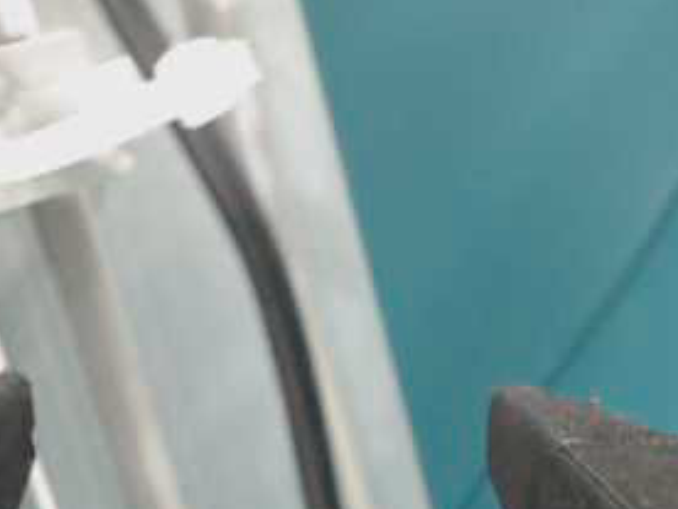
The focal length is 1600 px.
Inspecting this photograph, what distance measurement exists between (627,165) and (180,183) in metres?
0.106

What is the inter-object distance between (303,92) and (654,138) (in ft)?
0.297

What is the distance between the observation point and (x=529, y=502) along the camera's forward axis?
140mm

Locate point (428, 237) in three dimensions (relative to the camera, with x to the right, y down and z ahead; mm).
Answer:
(16, -3, 282)

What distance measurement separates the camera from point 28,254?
0.213m

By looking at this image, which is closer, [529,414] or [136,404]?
[529,414]

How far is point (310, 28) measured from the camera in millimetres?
266

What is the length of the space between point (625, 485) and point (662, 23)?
0.675 ft

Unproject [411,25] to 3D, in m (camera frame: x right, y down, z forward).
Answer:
(0.012, -0.039, 0.277)

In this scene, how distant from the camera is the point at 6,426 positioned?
14.1cm

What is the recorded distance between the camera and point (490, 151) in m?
0.288

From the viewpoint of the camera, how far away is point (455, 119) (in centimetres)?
28.3

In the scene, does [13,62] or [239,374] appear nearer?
[13,62]

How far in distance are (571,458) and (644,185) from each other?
0.624 feet

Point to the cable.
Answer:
(296, 374)

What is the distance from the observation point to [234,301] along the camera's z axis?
0.239 metres

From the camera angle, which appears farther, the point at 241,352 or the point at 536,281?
the point at 536,281

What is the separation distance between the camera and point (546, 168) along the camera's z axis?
29.5cm
